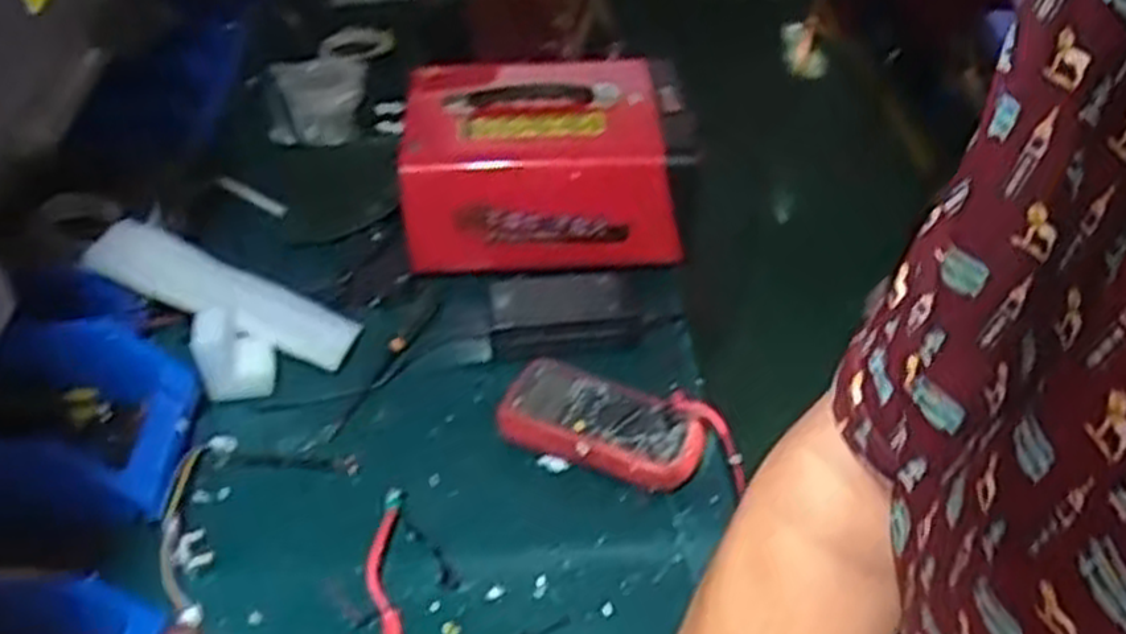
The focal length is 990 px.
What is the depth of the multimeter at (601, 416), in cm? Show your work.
Opposite edges: (506, 390), (701, 460)
Actual span ≈ 18.7 cm
Span in the image = √((701 − 506)² + (460 − 390)²) = 207 px
Depth = focal length × actual span ÷ span in the image = 990 × 18.7 ÷ 207 = 89.4 cm
